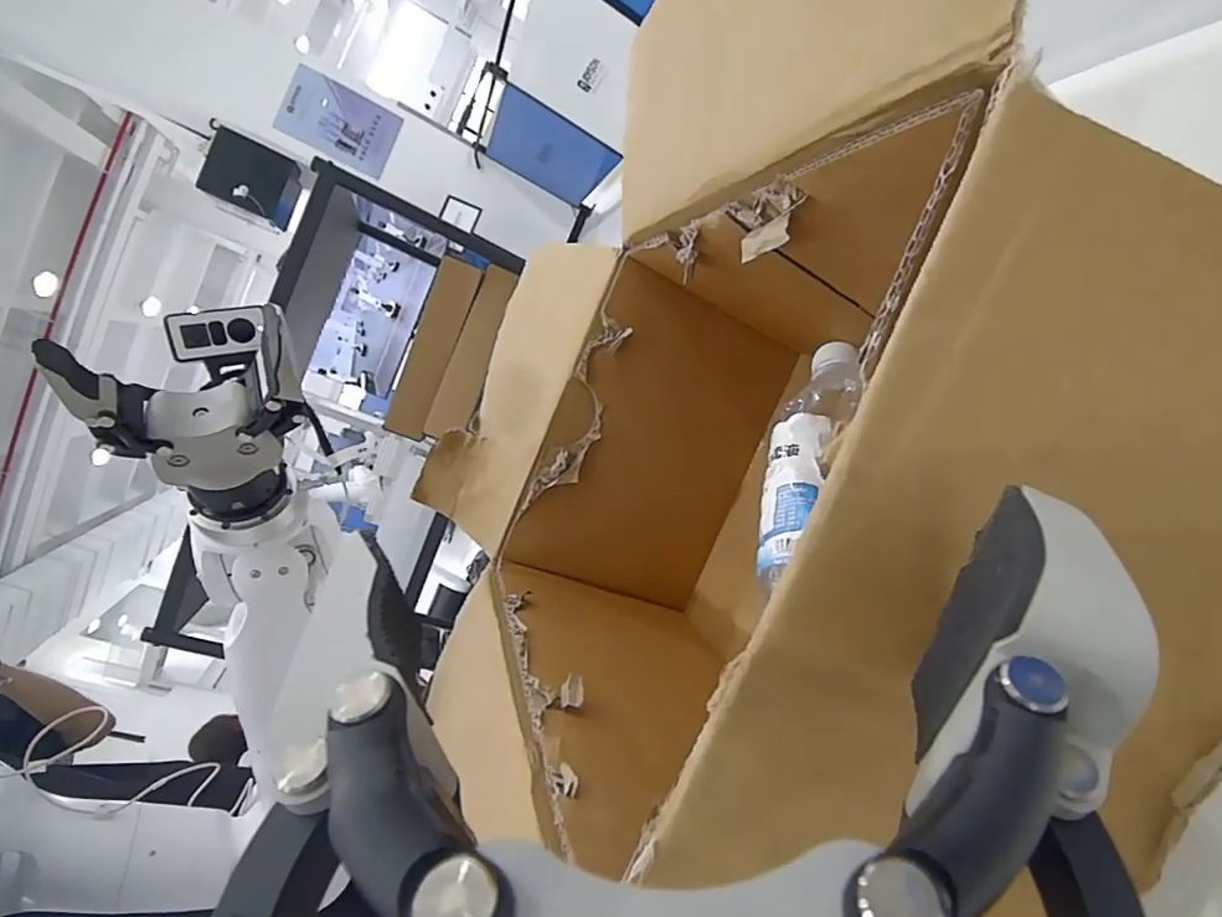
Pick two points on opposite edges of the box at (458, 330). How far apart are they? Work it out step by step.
Real size ≈ 28.7 cm
Opposite edges: (421, 438), (480, 269)
Size in pixels = √((480 - 421)² + (438 - 269)²) = 179 px
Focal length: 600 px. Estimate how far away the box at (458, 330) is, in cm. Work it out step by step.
Depth = focal length · real size / size in pixels = 600 · 28.7 / 179 = 96.2 cm
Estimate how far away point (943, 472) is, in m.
0.130
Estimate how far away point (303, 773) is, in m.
0.074
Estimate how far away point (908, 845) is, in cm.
6.2
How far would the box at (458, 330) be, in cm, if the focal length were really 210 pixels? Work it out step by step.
Depth = focal length · real size / size in pixels = 210 · 28.7 / 179 = 33.7 cm
